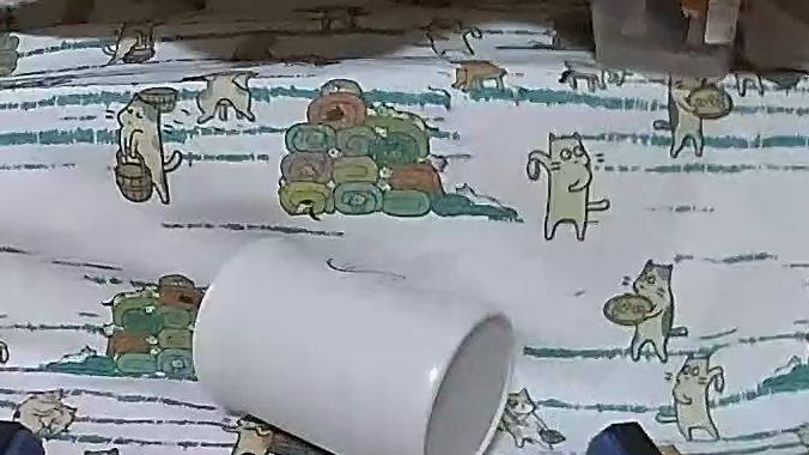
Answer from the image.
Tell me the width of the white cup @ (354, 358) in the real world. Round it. Looks like 0.07m.
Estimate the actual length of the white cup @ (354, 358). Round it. 0.13m, roughly.
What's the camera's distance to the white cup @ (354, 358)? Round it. Its depth is about 0.27m.
